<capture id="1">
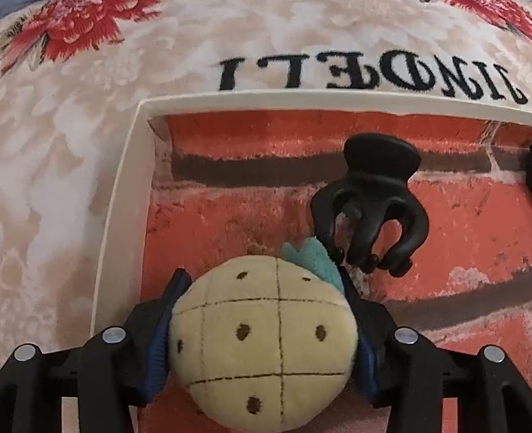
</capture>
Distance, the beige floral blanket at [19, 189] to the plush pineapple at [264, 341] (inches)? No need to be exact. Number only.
7
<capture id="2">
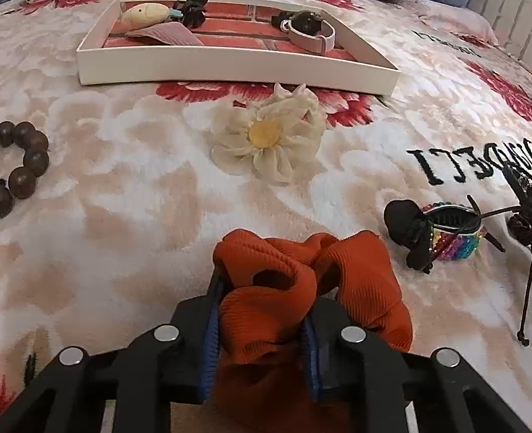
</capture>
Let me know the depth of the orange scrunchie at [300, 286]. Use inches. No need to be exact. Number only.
3
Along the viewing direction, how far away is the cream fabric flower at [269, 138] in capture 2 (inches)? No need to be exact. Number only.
8
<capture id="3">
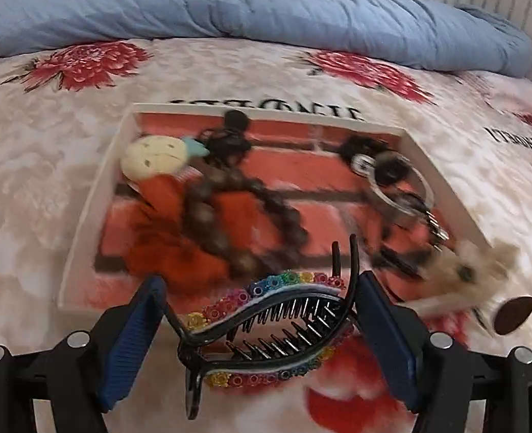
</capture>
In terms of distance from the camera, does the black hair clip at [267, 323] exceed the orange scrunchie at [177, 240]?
nope
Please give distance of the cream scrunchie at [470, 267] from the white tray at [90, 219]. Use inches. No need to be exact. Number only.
11
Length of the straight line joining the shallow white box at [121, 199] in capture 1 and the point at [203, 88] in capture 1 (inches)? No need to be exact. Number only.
4
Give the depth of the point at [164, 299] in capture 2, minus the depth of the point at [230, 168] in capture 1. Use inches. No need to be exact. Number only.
-1
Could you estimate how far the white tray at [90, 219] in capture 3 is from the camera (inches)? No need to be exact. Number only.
8
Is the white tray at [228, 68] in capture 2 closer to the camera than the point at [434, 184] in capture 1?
nope
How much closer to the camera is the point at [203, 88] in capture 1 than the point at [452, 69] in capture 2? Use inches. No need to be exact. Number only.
11
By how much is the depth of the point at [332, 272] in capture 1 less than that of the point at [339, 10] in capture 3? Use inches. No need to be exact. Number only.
21
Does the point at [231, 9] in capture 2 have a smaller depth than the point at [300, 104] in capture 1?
nope
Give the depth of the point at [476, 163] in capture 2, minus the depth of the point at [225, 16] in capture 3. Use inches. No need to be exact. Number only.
-13
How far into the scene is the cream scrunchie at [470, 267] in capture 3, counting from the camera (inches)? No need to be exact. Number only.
8
